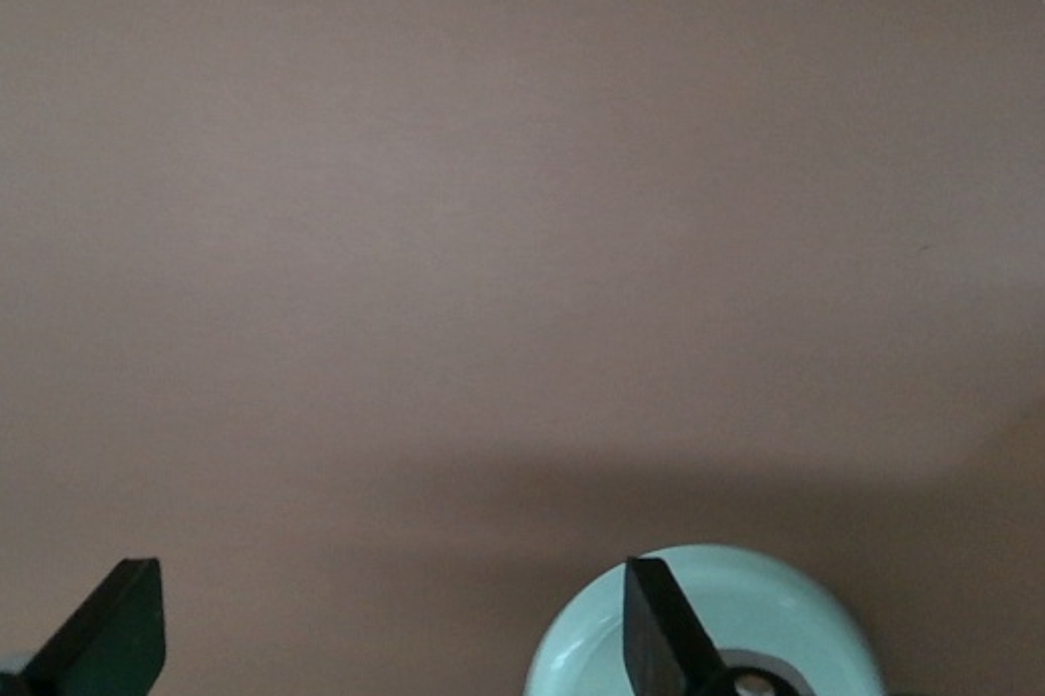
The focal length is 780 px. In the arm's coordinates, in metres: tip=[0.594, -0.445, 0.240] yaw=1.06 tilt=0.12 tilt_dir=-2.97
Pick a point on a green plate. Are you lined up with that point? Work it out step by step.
Green plate: at (799, 614)
Going straight down, the gripper lands at: (459, 399)
Offset right in the image ~ 0.165 m
Offset up in the image ~ -0.101 m
Image right, in the arm's axes = (cos(yaw), sin(yaw)) = (cos(1.06), sin(1.06)) = (0.489, 0.872)
Image up, in the arm's axes = (-sin(yaw), cos(yaw)) = (-0.872, 0.489)
Move = offset right * image right + offset up * image up = 0.165 * (0.489, 0.872) + (-0.101) * (-0.872, 0.489) = (0.169, 0.094) m
New position = tip + move = (0.594, -0.445) + (0.169, 0.094) = (0.763, -0.351) m
Length of the move = sqrt(0.169**2 + 0.094**2) = 0.193 m
Lined up (within 0.02 m)? 0.193 >= 0.02, so no
